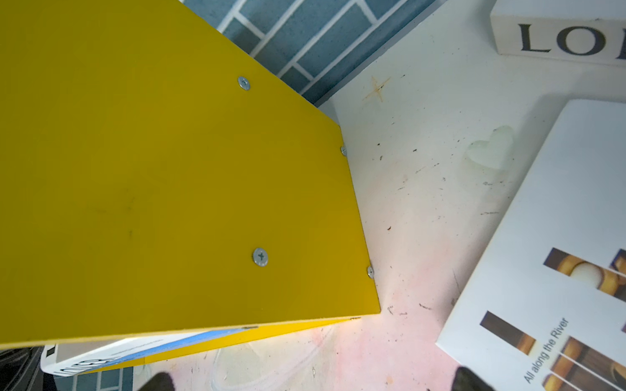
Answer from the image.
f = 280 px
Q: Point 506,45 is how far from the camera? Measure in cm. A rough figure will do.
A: Depth: 23 centimeters.
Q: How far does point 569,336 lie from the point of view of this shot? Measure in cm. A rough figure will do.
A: Point 569,336 sits about 16 centimeters away.
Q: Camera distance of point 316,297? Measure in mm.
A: Maybe 192 millimeters.
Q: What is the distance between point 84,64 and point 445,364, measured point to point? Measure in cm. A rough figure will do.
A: Estimated: 29 centimeters.
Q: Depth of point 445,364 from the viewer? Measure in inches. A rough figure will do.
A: Roughly 8 inches.
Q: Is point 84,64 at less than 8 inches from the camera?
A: Yes
